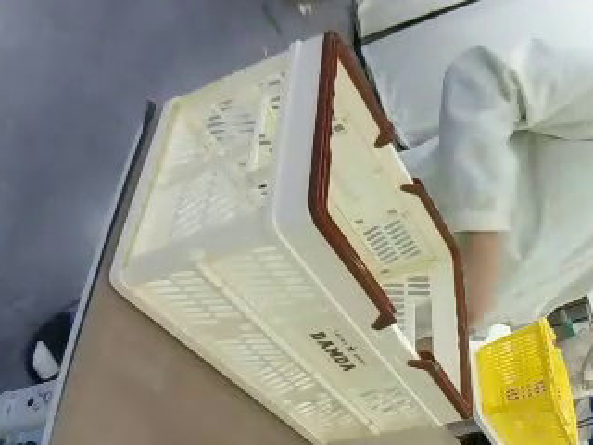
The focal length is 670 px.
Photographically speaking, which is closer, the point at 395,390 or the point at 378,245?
the point at 395,390

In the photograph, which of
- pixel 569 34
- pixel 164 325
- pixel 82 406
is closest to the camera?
pixel 82 406

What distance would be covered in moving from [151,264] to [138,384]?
0.109 m

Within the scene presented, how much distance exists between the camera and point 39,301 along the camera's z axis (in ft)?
5.449

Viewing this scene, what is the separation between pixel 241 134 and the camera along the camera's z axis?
0.595 meters

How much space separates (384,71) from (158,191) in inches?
185.75

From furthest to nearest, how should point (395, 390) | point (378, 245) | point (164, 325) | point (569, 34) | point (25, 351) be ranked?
1. point (569, 34)
2. point (25, 351)
3. point (378, 245)
4. point (395, 390)
5. point (164, 325)

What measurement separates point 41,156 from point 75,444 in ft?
4.934

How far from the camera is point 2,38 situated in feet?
5.957

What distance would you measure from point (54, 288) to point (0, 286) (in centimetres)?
18.0

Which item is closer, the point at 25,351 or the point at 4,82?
the point at 25,351

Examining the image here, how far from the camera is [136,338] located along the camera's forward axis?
1.894 feet

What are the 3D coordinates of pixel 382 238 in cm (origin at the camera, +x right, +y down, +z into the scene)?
(11.1, 1.9, 85.9)

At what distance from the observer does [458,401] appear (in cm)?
66.4

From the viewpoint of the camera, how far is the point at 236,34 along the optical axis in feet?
10.582

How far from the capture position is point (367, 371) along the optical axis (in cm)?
64.1

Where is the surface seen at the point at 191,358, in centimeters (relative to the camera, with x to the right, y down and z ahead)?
(-10.3, 13.0, 63.7)

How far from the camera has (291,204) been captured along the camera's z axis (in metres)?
0.481

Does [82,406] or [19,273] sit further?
[19,273]

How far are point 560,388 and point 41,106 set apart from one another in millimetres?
1647

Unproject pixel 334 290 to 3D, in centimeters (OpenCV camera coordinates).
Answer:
(3.1, 5.4, 53.9)

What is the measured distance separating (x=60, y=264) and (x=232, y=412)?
4.098ft

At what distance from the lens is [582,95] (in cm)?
108.9
